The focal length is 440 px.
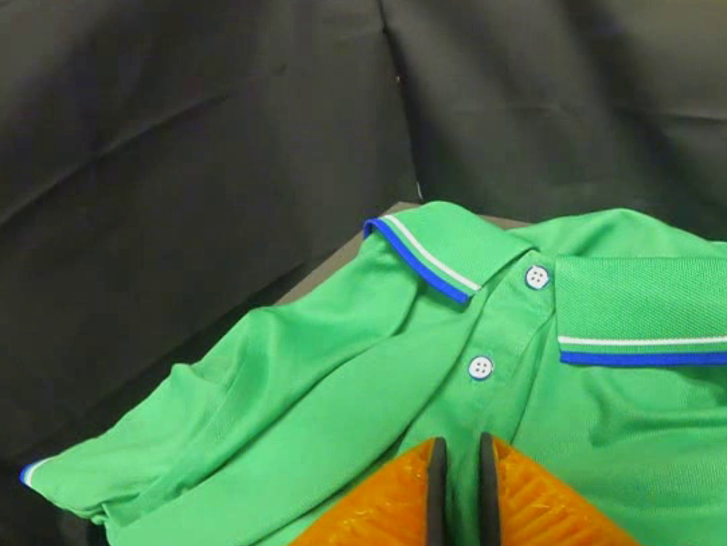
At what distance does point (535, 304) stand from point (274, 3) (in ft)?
2.196

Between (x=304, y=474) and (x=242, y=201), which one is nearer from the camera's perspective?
(x=304, y=474)

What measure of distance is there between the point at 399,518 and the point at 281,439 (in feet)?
0.277

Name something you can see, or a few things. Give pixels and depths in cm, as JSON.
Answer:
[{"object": "green polo shirt", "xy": [677, 449], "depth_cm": 10.4}, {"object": "black cloth wall", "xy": [140, 110], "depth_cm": 52.7}]

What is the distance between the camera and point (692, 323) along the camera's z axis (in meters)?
0.126

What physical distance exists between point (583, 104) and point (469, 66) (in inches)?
8.51

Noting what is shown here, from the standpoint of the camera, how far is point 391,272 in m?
0.219

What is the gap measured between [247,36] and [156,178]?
0.890 ft

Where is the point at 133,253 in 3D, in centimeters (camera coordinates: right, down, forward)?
(-35.3, -3.3, 60.3)

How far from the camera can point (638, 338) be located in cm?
14.0

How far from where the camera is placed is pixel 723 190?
0.533m

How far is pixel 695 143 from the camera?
1.736 ft

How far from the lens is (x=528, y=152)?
2.436 feet

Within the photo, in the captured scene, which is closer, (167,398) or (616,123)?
(167,398)

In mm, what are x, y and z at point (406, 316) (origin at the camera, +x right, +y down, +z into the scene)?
(19, 23, 200)

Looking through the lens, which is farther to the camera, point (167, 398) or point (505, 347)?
point (167, 398)

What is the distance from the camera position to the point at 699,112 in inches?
19.50

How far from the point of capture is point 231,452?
16.0cm
